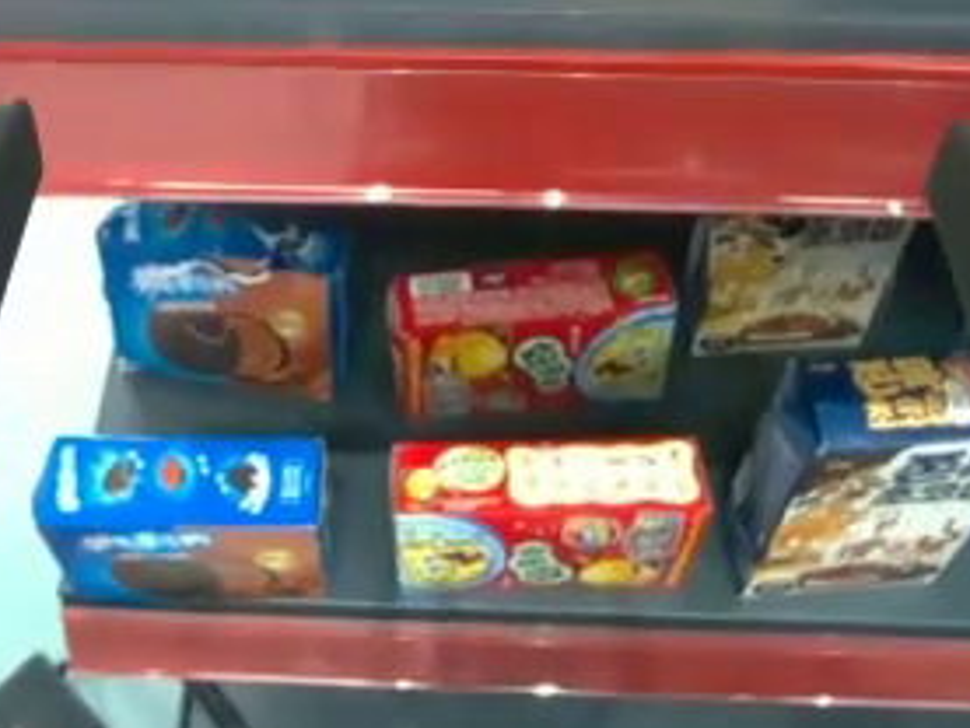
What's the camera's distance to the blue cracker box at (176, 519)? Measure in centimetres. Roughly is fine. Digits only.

52

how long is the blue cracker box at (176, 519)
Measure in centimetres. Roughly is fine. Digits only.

13

